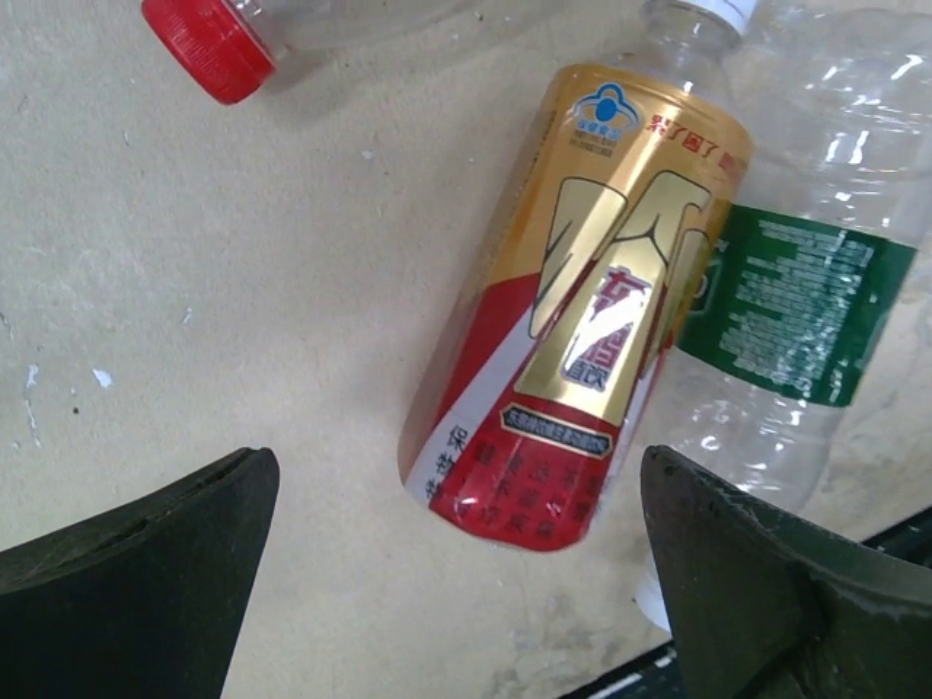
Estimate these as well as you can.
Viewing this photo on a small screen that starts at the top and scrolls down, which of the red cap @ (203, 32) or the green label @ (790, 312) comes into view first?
the red cap
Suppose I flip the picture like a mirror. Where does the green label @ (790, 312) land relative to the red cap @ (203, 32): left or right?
left
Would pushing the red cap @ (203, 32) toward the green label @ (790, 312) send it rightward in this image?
yes
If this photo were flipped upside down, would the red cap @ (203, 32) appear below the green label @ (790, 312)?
yes
